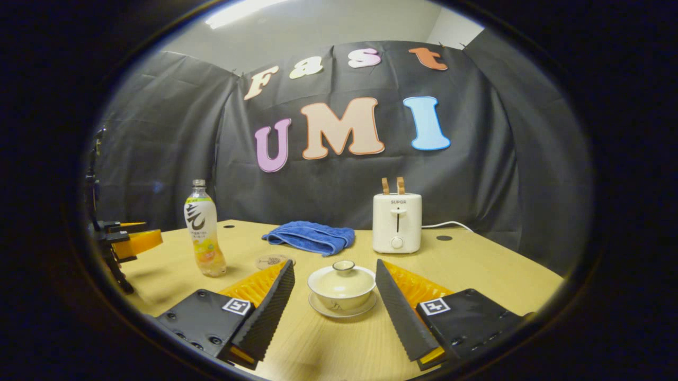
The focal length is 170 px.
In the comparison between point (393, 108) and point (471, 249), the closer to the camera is point (471, 249).
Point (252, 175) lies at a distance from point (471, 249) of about 1.045 m.
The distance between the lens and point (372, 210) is 0.763 m.
